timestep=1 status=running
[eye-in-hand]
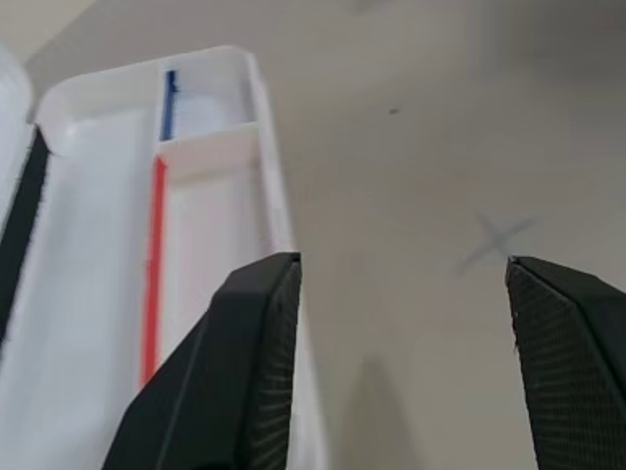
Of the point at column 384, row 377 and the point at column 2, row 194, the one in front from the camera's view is the point at column 384, row 377.
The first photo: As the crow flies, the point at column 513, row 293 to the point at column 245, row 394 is 5 centimetres.
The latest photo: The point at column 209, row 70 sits 27 centimetres from the camera.
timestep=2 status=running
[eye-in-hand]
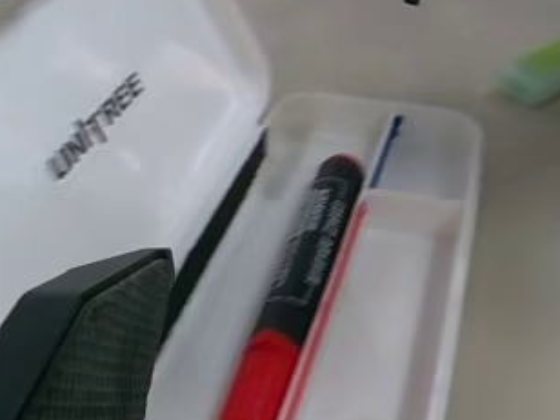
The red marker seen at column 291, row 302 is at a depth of 23 centimetres.
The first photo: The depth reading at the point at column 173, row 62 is 27 centimetres.
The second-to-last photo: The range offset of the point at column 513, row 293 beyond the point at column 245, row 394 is 4 centimetres.
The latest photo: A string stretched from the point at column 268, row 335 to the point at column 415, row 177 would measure 10 centimetres.
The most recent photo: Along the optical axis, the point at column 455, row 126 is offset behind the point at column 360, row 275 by 6 centimetres.
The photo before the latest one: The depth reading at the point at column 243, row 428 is 6 centimetres.
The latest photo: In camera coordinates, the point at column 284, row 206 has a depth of 28 centimetres.
